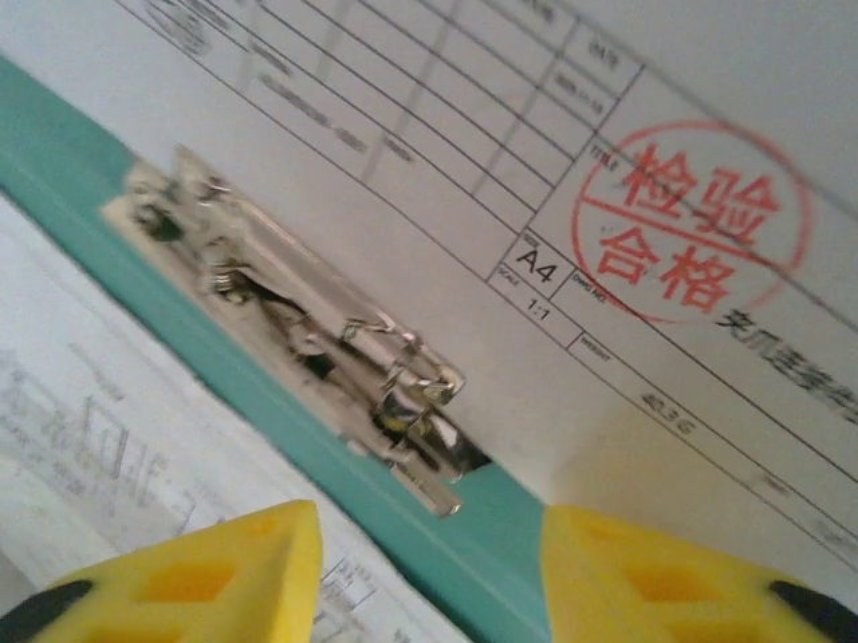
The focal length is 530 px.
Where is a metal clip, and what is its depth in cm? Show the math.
Location: (362, 369)
Opposite edges: (130, 172), (475, 468)
Size in the image = sqrt((475 - 130)^2 + (468 - 172)^2) = 455 px
True size ≈ 10.0 cm
Depth = focal length * true size / size in the image = 530 * 10.0 / 455 = 11.6 cm
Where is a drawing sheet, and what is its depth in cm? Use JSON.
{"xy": [526, 173], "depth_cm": 7.4}
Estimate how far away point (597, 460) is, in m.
0.091
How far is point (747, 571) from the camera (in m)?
0.066
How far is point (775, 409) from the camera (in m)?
0.072
